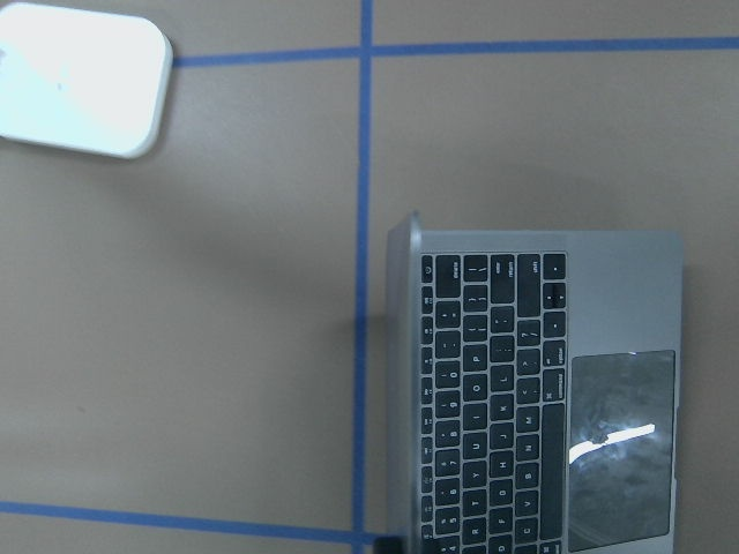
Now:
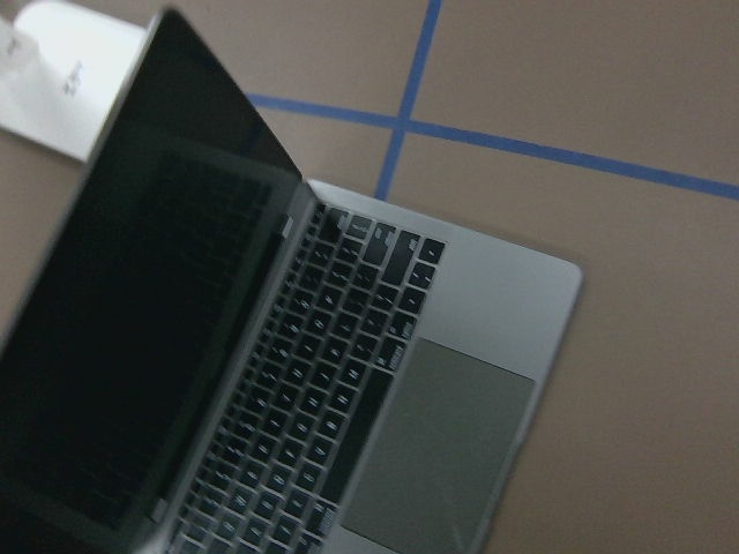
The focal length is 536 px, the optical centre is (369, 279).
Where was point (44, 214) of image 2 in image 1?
[69, 205]
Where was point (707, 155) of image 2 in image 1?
[631, 18]
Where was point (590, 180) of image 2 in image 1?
[538, 63]
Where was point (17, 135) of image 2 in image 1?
[23, 142]
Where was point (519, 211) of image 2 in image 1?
[484, 104]
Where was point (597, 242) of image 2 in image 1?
[555, 114]
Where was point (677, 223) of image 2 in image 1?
[618, 82]
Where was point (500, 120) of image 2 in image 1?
[451, 28]
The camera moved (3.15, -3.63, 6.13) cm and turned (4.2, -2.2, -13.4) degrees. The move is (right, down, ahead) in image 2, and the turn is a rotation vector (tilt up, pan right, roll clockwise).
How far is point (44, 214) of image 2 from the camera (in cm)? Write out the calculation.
Same point in image 1: (69, 205)
Lens distortion: small
With the camera's turn undone = (69, 205) rotated by (-4.2, 2.2, 13.4) degrees = (118, 183)
Shift in x = 118 - 44 = 74 px
Pixels from centre = 118 - 369 = -251 px
Depth = (focal length · move right - pixels from centre · move ahead) / shift = (536 · 3.15 - (-251) · 6.13) / 74 = (1688.4 - (-1538.63)) / 74 = 3227.03 / 74 = 43.6 cm
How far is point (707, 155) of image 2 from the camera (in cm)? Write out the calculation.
Same point in image 1: (631, 18)
Lens distortion: small
With the camera's turn undone = (631, 18) rotated by (-4.2, 2.2, 13.4) degrees = (698, 128)
Shift in y = 128 - 155 = -27 px
Pixels from centre = 128 - 279 = -151 px
Depth = (focal length · move down - pixels from centre · move ahead) / shift = (536 · (-3.63) - (-151) · 6.13) / (-27) = (-1945.68 - (-925.63)) / (-27) = -1020.05 / (-27) = 37.8 cm
